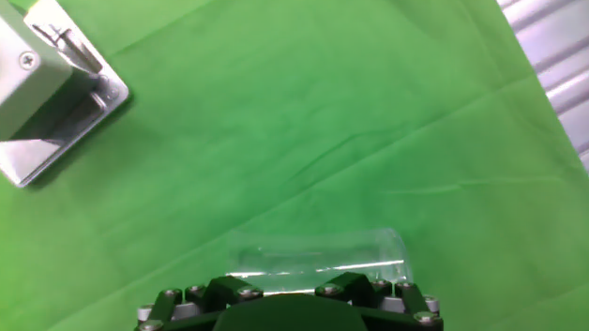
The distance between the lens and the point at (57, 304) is 37.2 centimeters.
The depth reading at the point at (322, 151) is 35.8 centimeters.
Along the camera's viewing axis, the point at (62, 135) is 35.1 centimeters out.
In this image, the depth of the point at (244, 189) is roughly 36.2 centimeters.
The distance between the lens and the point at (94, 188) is 36.3 centimeters.
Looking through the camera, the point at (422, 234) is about 36.2 centimeters away.
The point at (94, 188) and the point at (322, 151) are 19.7 centimeters apart.
